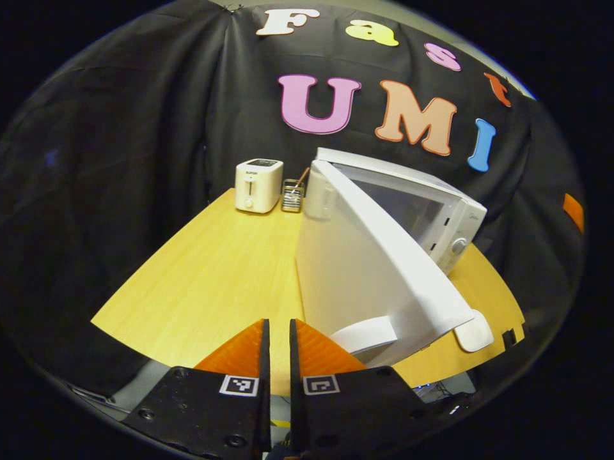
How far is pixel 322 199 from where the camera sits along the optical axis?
0.279 metres

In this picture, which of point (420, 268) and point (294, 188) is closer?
point (420, 268)

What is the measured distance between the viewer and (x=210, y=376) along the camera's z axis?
0.057 metres

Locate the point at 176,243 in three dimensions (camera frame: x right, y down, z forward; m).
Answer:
(-0.325, 0.037, 0.438)

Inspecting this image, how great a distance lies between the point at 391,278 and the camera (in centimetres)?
11.6

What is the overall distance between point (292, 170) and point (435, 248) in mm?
621

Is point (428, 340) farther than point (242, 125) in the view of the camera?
No

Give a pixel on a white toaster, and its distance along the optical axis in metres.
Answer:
(258, 185), 0.584 metres

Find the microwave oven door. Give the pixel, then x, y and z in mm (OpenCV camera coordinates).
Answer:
(363, 275), at (45, 39, 151)

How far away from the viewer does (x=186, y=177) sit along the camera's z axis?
2.325 feet

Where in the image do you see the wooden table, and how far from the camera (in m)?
[215,280], 0.363 m

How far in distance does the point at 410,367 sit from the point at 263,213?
622mm

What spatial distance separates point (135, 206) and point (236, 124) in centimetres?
54.3

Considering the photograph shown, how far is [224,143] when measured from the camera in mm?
749

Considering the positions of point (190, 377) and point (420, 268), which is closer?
point (190, 377)

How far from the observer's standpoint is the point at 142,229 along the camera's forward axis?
1.740 feet

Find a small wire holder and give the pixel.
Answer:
(292, 195)

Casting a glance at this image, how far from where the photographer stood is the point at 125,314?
0.224 m

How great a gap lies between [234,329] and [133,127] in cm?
67.4

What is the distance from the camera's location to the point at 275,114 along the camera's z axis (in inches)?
27.00

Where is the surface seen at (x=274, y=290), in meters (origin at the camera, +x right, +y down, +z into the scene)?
(-0.060, 0.133, 0.376)
